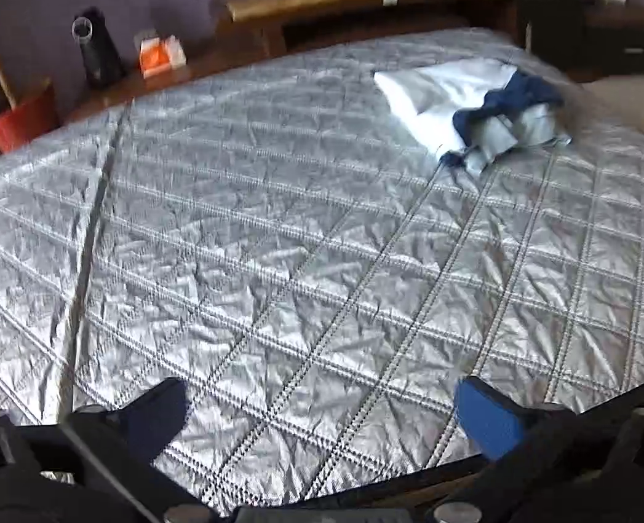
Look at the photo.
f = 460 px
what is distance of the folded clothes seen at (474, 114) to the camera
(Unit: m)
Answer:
0.382 m
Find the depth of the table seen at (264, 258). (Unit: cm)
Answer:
33.4 cm
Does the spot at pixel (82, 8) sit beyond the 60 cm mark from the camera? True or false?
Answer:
true
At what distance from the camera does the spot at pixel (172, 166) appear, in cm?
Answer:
46.4 cm
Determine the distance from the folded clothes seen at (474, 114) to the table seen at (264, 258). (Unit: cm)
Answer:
22.7 cm
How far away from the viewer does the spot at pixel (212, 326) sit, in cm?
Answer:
29.3 cm
